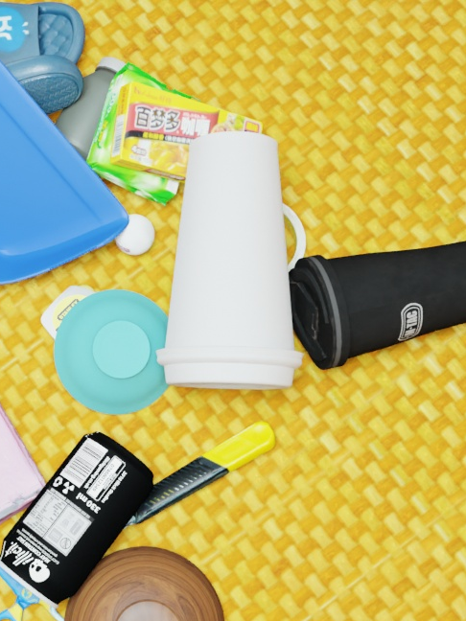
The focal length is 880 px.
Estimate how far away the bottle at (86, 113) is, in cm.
89.0
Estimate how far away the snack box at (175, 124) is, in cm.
85.3
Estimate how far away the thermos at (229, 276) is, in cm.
80.1
